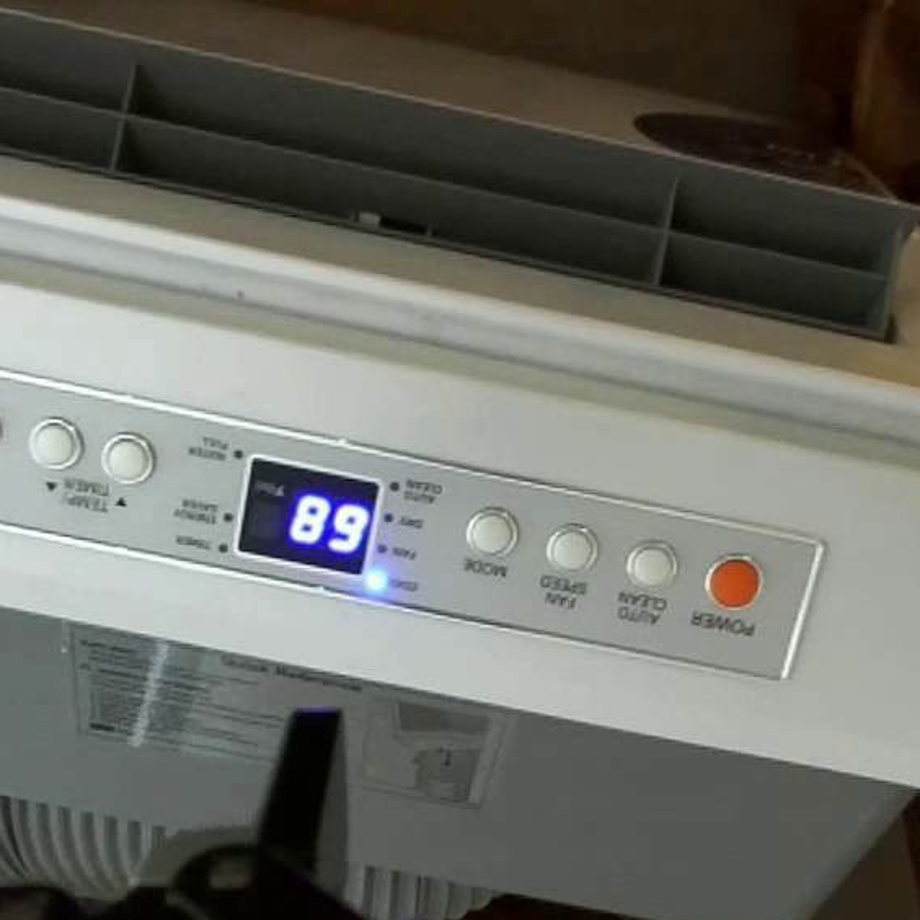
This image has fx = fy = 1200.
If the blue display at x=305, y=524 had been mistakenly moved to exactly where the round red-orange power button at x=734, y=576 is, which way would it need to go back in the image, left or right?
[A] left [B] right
[A]
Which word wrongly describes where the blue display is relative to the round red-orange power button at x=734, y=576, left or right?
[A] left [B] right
[B]
